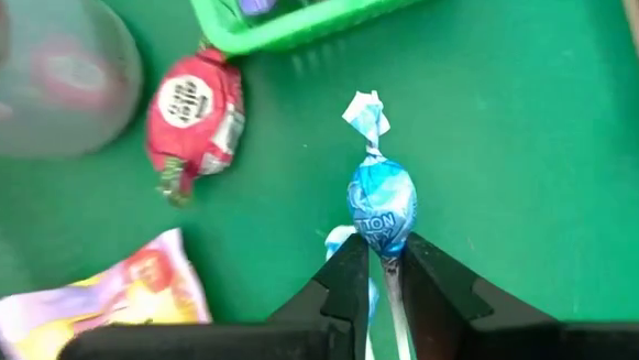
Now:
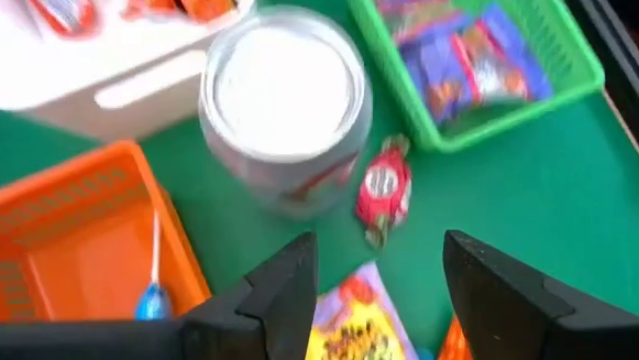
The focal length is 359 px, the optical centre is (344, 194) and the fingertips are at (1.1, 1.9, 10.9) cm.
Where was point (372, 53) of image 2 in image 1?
out of view
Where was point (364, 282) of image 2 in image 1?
[158, 257]
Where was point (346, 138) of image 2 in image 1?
out of view
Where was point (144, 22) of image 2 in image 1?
out of view
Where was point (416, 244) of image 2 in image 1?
[253, 199]
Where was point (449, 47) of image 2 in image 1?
out of view
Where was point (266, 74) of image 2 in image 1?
out of view
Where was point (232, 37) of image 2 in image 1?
out of view
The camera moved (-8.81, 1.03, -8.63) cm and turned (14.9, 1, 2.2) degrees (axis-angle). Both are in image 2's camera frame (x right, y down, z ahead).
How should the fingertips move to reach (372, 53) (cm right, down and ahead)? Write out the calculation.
Match in image 1: out of view, so can't triangulate
Depth by eye: about 24.8 cm
Right of the camera = (x - centre x) * depth / focal length = (372 - 344) * 24.8 / 359 = 1.9 cm
Down from the camera = (y - centre y) * depth / focal length = (53 - 194) * 24.8 / 359 = -9.7 cm
Offset = (right, down, depth) - fingertips = (1.9, -9.7, 24.8) - (1.1, 1.9, 10.9) = (0.8, -11.6, 13.9) cm
Between the fingers? no
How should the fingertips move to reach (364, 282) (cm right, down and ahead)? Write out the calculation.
Match in image 1: (158, 257)
Lens distortion: small
Corrected for the turn = (158, 257) rotated by (-14.9, -1, -2.2) degrees = (138, 370)
Parallax in x = 138 - 364 = -226 px
Pixels from centre = 138 - 344 = -206 px
Depth = (focal length * move right - pixels from centre * move ahead) / parallax = (359 * (-8.81) - (-206) * (-8.63)) / (-226) = (-3162.79 - 1777.78) / (-226) = -4940.57 / (-226) = 21.9 cm
Right of the camera = (x - centre x) * depth / focal length = (364 - 344) * 21.9 / 359 = 1.2 cm
Down from the camera = (y - centre y) * depth / focal length = (282 - 194) * 21.9 / 359 = 5.4 cm
Offset = (right, down, depth) - fingertips = (1.2, 5.4, 21.9) - (1.1, 1.9, 10.9) = (0.1, 3.5, 11.0) cm
Between the fingers? no
